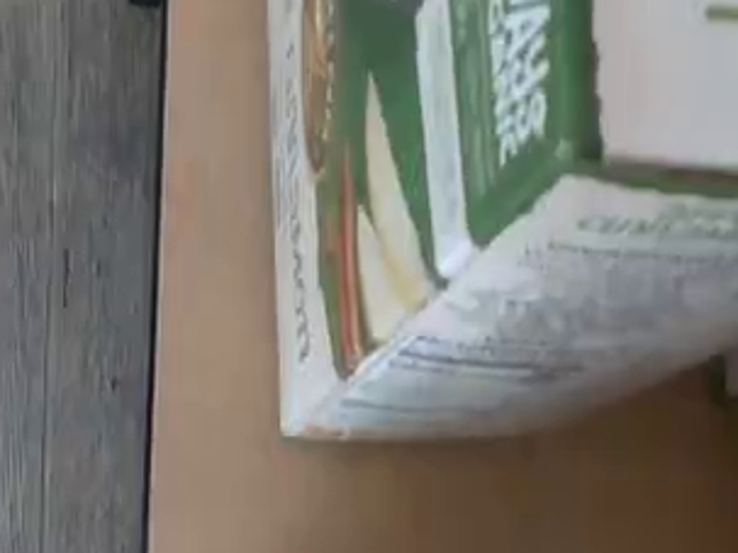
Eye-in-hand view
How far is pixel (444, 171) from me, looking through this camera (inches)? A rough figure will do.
About 8 in from the camera.
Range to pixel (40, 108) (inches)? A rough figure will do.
It's about 17 in away.
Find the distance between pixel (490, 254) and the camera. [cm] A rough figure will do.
The camera is 18 cm from pixel (490, 254).
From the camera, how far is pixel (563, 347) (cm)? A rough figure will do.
Roughly 23 cm.
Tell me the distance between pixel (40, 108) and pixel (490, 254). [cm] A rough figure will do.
Roughly 28 cm.
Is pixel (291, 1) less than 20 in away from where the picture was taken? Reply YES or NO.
YES
